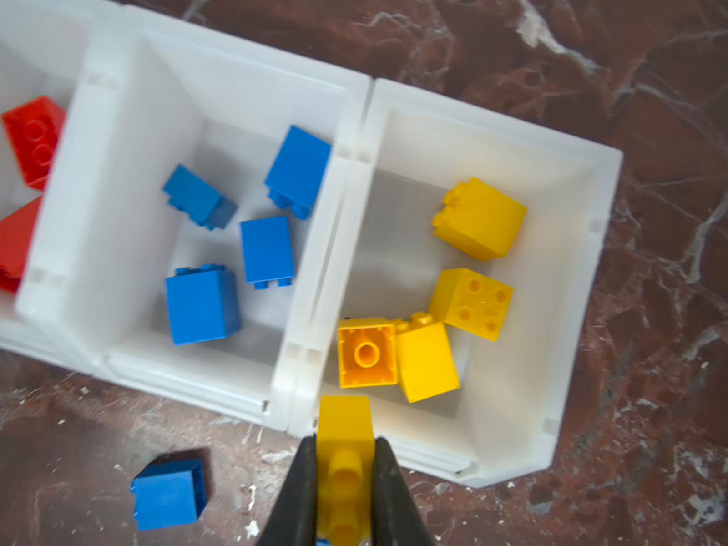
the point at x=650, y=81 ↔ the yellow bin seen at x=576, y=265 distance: 19.1 centimeters
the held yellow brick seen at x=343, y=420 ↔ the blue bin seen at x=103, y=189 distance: 14.7 centimeters
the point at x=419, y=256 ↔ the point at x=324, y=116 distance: 10.6 centimeters
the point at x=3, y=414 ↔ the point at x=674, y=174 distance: 50.6 centimeters
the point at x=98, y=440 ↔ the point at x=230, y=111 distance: 23.0 centimeters
